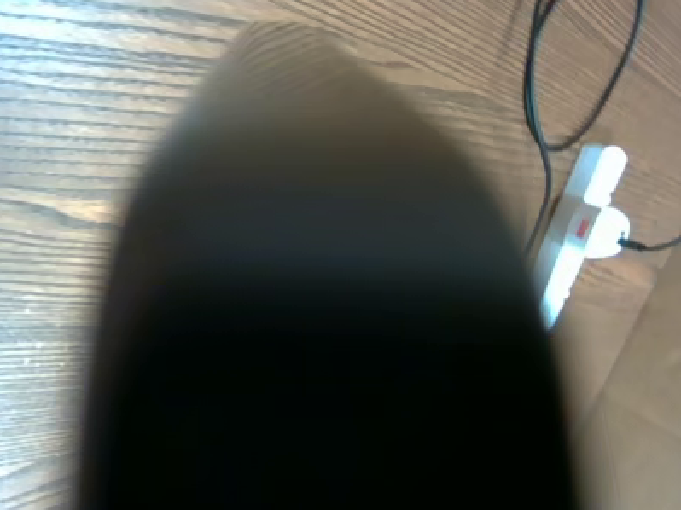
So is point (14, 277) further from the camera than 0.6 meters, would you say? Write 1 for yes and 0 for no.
0
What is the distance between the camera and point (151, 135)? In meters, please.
0.281 meters
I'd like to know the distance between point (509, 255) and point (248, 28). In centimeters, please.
36.6 centimeters
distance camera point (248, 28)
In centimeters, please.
29.5 centimeters
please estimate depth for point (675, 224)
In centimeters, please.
86.1 centimeters
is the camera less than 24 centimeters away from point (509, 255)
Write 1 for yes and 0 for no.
0
